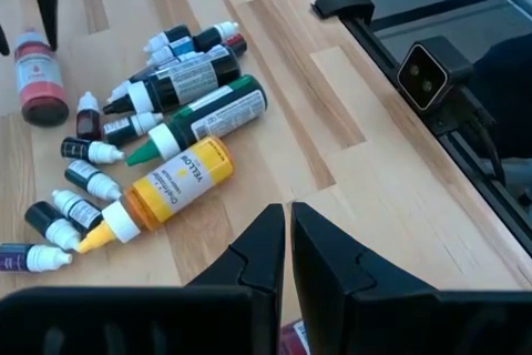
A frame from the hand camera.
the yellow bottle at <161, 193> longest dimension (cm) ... 12.0
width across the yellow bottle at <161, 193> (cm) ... 3.4
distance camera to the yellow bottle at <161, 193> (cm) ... 24.3
